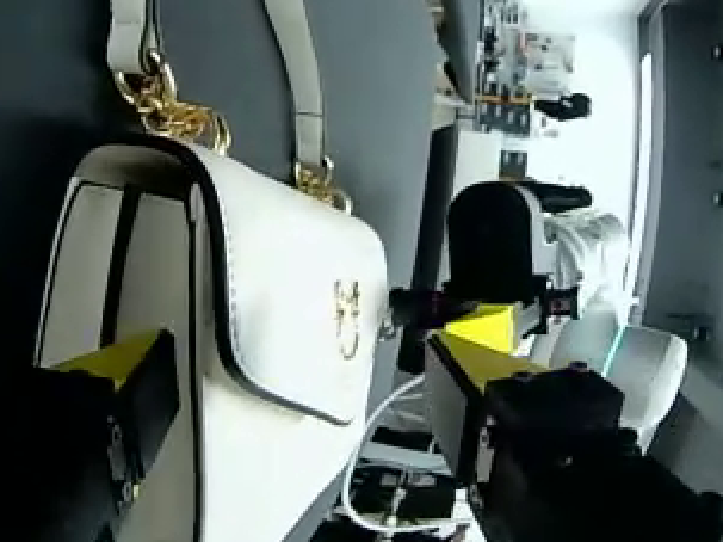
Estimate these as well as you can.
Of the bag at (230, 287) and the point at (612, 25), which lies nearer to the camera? The bag at (230, 287).
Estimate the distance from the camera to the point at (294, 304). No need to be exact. 15 cm.
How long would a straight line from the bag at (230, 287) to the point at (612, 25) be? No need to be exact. 618 cm.
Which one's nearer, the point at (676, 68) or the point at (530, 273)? The point at (530, 273).
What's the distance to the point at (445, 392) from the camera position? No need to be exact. 11 cm.
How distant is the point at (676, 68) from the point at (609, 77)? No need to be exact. 84 cm.
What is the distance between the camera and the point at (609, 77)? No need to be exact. 498 cm.
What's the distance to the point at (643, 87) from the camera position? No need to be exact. 494 cm.
